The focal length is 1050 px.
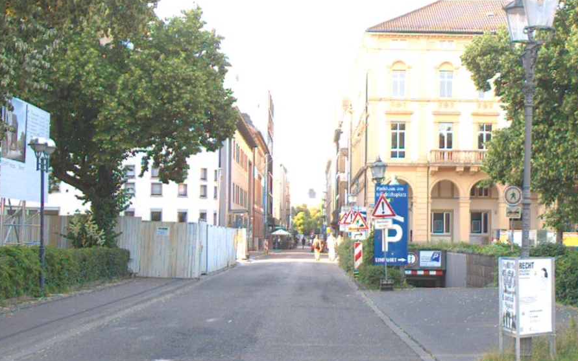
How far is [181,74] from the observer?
113ft

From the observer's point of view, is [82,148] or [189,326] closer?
[189,326]

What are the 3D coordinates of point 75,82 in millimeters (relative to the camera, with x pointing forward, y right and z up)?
(33497, -6726, 2948)

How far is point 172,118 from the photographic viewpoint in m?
34.4

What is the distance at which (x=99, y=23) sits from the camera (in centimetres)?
1333

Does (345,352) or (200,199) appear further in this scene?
(200,199)

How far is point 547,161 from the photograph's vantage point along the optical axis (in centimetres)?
4471

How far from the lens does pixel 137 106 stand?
114 ft

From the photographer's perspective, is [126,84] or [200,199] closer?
[126,84]

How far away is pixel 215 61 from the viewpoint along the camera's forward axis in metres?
39.2

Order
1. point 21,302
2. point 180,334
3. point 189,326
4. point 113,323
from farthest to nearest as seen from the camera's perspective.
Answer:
point 21,302
point 113,323
point 189,326
point 180,334

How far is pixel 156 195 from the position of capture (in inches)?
3019

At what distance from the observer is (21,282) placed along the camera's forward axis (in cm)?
2371

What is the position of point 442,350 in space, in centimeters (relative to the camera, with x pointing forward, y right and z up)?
(1517, 224, -238)

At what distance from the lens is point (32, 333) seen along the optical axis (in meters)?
17.5

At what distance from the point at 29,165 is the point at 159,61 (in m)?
8.58

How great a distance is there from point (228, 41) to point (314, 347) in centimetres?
2490

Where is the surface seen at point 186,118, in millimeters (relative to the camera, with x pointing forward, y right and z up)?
(34109, -3310, 1902)

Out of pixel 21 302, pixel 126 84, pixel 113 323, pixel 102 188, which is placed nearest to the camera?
pixel 113 323

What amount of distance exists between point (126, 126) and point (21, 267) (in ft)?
32.8

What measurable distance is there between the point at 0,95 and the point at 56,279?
7294 millimetres

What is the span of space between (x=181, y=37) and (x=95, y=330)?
1820cm

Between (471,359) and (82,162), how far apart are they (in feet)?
90.6
